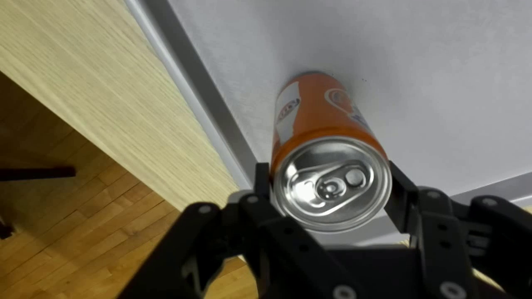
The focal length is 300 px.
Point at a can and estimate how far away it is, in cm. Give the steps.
Position in the image: (331, 175)
Opposite edges: (272, 157), (381, 146)
Span in pixels = sqrt((381 - 272)^2 + (157 - 146)^2) = 110 px
Actual span ≈ 5.1 cm
Distance from the camera = focal length * actual span / span in pixels = 300 * 5.1 / 110 = 13.9 cm
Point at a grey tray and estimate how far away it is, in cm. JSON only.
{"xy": [429, 59], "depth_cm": 20.9}
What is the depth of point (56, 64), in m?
0.226
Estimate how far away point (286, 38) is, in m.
0.207
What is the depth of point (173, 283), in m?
0.080
